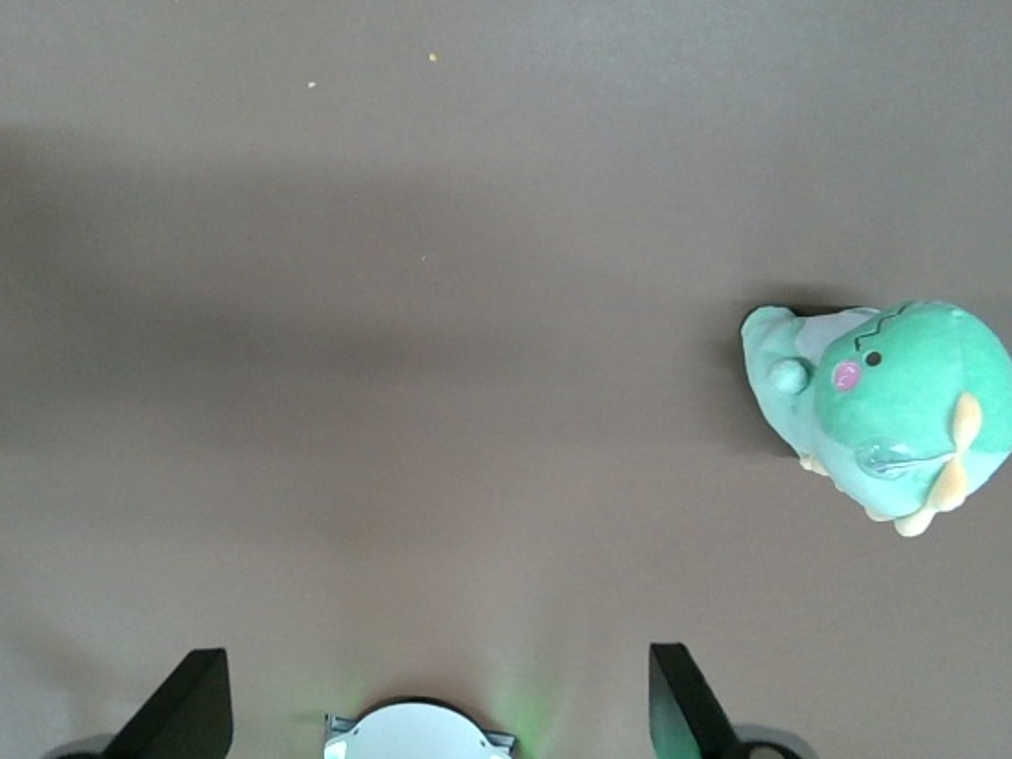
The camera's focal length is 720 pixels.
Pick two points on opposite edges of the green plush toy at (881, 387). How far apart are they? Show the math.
True size ≈ 12.2 cm
Opposite edges: (879, 312), (885, 521)
Size in the image = √((885 - 879)² + (521 - 312)²) = 209 px
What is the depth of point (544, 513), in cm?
60.3
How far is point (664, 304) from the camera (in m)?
0.528
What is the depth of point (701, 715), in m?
0.118
